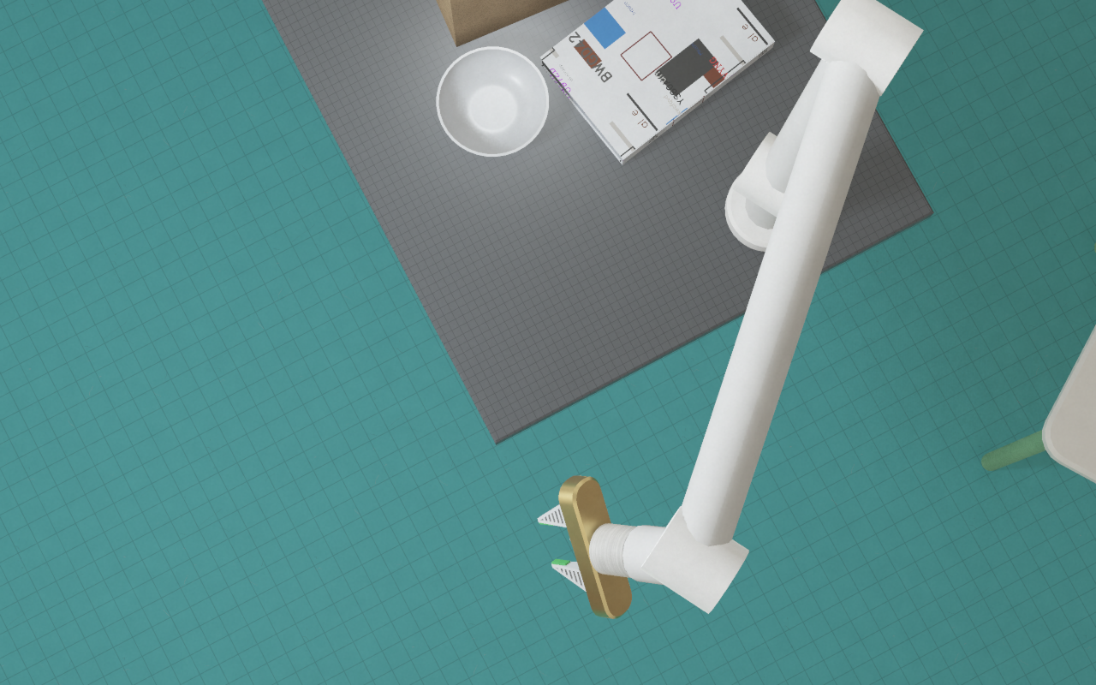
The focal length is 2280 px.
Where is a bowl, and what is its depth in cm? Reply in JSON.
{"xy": [492, 101], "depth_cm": 261.7}
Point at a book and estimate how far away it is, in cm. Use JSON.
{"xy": [652, 64], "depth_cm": 259.8}
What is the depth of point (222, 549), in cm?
346.8
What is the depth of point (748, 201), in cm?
253.0
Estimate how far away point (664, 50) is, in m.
2.60
